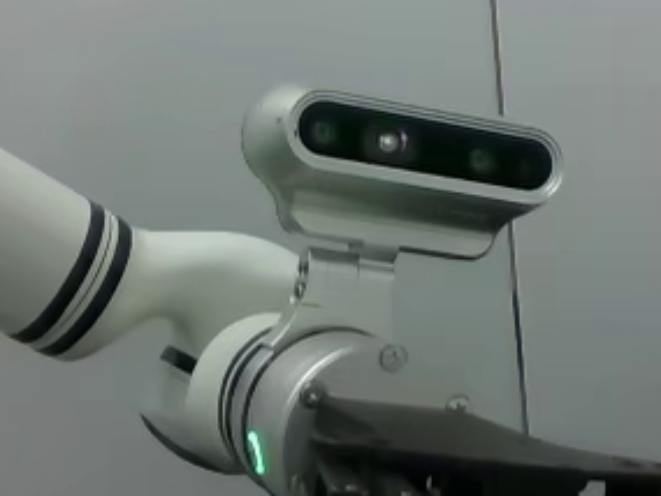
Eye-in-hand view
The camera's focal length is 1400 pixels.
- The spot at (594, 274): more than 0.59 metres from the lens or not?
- Yes
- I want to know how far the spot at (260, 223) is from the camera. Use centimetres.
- About 82.1 centimetres
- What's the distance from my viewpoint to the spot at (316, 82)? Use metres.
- About 0.808 metres
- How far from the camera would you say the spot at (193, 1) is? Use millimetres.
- About 795 millimetres
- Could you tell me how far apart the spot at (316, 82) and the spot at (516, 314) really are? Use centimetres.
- About 18.5 centimetres
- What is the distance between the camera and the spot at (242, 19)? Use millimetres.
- About 799 millimetres
